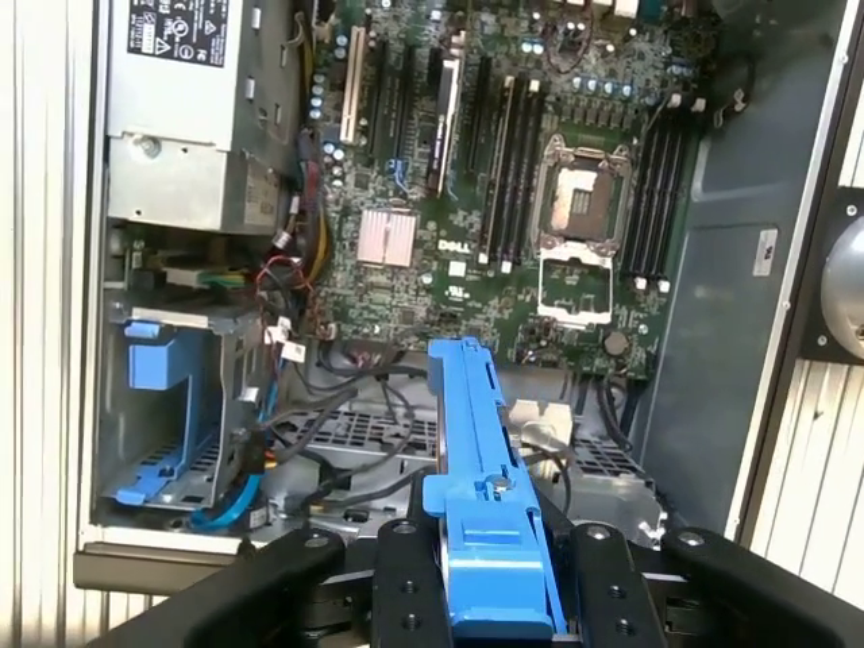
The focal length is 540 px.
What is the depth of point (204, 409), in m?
0.395
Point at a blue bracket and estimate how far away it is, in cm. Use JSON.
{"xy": [502, 593], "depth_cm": 9.5}
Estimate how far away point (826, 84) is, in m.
0.308
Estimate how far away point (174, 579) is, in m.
0.325
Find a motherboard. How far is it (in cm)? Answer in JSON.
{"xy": [508, 145], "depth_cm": 44.0}
